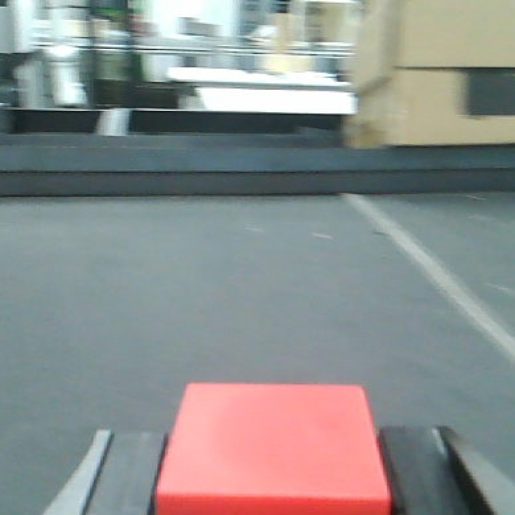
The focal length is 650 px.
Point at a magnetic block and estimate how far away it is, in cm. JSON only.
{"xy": [275, 501], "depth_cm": 9.7}
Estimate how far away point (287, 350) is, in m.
0.611
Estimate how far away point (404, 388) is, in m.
0.559
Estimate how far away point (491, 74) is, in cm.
103.2
